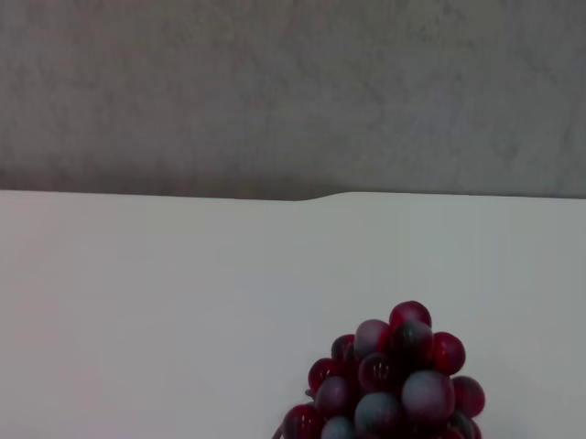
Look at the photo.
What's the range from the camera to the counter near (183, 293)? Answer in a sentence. The counter near (183, 293) lies at roughly 37.6 cm from the camera.
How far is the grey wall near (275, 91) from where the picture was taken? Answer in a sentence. From the viewpoint of this photo, the grey wall near (275, 91) is 47.8 cm away.
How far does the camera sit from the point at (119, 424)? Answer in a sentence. Seen from the camera, the point at (119, 424) lies at a depth of 27.7 cm.
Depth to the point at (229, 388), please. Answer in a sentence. The scene depth at the point at (229, 388) is 29.6 cm.
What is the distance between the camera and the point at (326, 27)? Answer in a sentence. The scene depth at the point at (326, 27) is 45.0 cm.
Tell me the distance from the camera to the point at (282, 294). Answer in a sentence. Looking through the camera, the point at (282, 294) is about 37.1 cm away.
